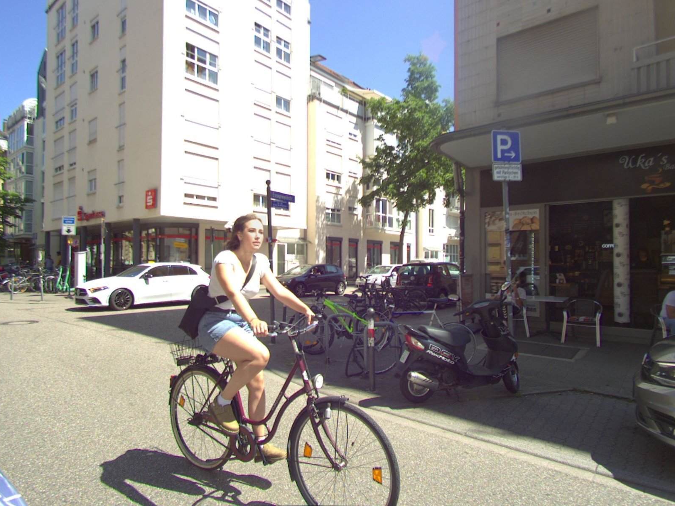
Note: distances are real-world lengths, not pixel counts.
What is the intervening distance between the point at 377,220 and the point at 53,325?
25.4 m

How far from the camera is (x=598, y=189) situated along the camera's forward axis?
26.0 ft

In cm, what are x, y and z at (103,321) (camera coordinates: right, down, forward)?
(-567, 161, 988)

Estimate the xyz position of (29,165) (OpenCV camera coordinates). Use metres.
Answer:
(-29.87, -8.25, 39.00)

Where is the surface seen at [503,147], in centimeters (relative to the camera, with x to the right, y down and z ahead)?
(307, -191, 805)

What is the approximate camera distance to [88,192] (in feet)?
73.7

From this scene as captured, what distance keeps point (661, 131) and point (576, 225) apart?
6.31ft

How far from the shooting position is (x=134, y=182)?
62.5ft

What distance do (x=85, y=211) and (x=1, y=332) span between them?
1661cm

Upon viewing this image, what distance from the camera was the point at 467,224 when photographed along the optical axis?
4652 centimetres

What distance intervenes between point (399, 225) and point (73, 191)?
23267 millimetres

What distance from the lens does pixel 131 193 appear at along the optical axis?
19.2 meters

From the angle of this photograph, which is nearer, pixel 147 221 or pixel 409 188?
pixel 147 221

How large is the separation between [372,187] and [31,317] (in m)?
28.5

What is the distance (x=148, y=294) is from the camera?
1239 centimetres

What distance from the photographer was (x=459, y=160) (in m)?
27.5

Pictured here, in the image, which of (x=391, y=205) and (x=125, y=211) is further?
(x=391, y=205)

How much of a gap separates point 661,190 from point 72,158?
2747cm

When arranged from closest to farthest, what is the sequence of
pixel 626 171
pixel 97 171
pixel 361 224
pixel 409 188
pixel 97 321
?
pixel 626 171, pixel 97 321, pixel 97 171, pixel 409 188, pixel 361 224

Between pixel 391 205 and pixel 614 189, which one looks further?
pixel 391 205

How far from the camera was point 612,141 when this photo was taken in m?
7.64

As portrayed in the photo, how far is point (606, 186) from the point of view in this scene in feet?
25.9

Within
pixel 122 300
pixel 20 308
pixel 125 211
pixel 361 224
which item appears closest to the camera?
pixel 122 300
